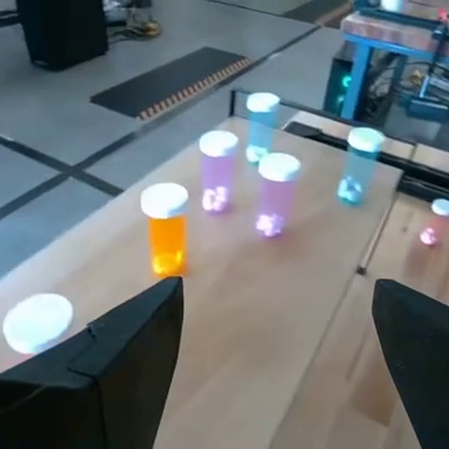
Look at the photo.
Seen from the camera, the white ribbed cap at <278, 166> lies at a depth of 10.7 inches.
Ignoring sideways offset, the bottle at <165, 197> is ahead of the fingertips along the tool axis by 5.2 inches.
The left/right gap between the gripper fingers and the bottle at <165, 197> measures 2.4 inches left.
